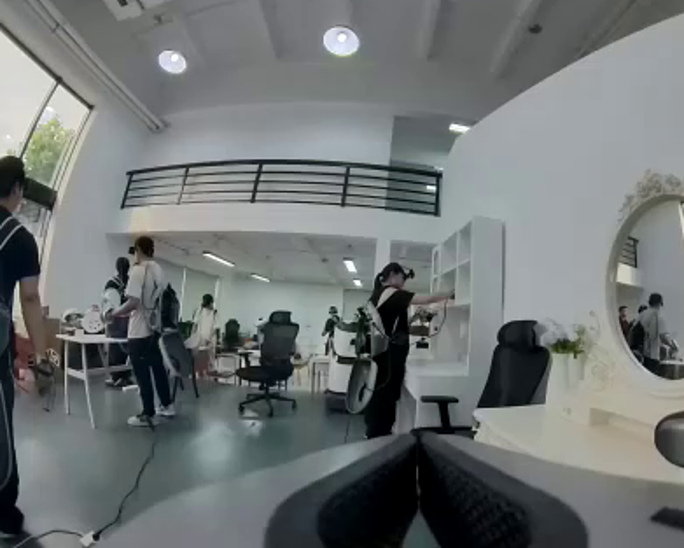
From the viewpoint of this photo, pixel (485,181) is 209 cm away.
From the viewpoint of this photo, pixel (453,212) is 302 cm away.
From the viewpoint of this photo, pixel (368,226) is 390 cm away.
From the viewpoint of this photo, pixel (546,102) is 115 cm away.
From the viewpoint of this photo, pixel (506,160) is 168 cm away.
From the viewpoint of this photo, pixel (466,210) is 258 cm away.
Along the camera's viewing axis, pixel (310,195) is 414 cm out.
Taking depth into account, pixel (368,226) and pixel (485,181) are 201 cm apart.
